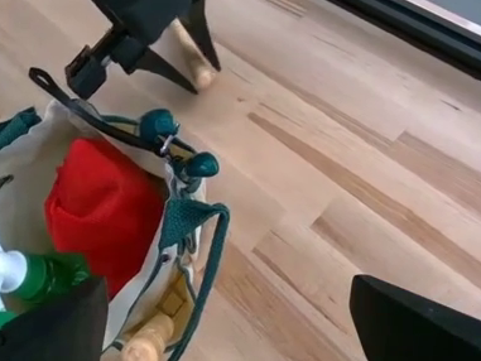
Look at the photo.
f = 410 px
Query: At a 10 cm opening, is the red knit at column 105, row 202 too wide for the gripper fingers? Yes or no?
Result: No.
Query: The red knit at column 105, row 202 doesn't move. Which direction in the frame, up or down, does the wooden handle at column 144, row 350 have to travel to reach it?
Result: Up.
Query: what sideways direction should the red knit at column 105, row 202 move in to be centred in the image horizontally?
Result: Right.
